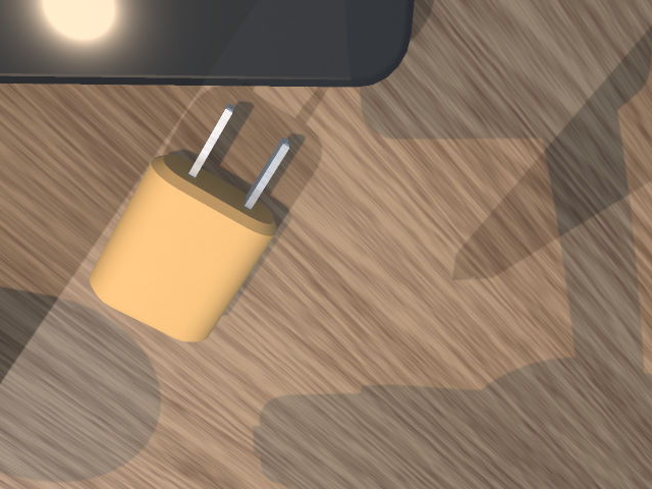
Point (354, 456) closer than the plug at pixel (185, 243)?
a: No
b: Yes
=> a
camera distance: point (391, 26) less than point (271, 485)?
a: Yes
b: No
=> a
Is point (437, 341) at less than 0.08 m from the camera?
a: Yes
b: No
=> b
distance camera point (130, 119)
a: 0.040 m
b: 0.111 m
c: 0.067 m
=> b
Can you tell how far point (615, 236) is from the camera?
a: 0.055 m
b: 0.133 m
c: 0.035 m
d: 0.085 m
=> b
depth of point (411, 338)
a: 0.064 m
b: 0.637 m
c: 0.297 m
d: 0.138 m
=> d
